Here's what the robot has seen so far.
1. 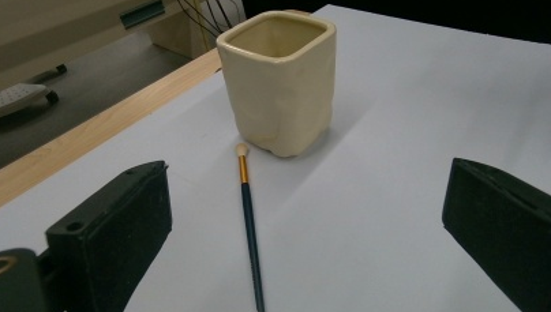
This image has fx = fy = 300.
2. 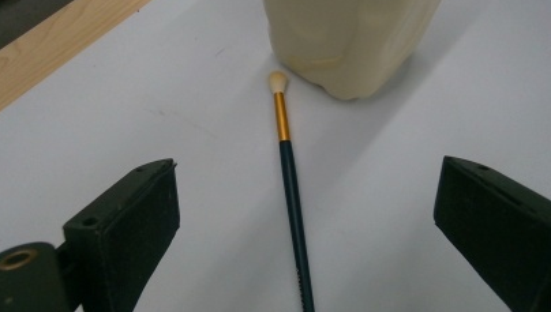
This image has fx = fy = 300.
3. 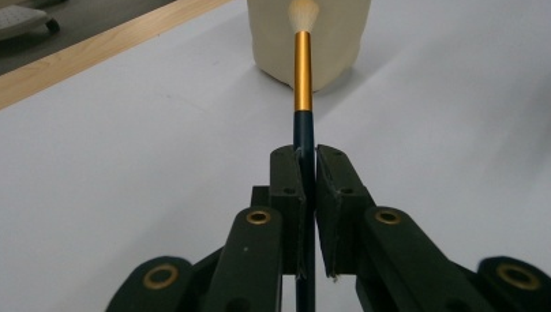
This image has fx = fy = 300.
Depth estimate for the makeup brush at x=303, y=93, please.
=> 0.106 m.
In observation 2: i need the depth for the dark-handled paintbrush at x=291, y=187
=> 0.167 m.
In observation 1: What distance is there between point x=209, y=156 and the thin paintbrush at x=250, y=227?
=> 0.100 m.
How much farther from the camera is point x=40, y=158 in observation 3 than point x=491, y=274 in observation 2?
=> 0.164 m.
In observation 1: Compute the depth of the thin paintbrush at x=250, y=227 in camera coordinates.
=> 0.238 m.
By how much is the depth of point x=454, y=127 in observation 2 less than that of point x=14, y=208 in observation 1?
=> 0.103 m.
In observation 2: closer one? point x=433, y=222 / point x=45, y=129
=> Point x=433, y=222.
